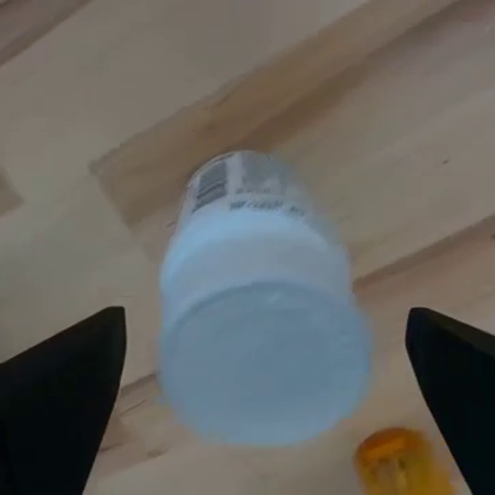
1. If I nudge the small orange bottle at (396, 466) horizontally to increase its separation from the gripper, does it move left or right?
Right
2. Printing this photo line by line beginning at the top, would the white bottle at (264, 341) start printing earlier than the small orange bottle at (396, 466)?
Yes
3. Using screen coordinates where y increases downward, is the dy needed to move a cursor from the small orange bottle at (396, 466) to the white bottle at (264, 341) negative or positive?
Negative
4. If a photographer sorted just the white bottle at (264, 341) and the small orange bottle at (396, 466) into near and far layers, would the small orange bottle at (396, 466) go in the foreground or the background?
The background
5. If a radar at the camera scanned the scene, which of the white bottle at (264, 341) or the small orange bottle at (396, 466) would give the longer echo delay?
The small orange bottle
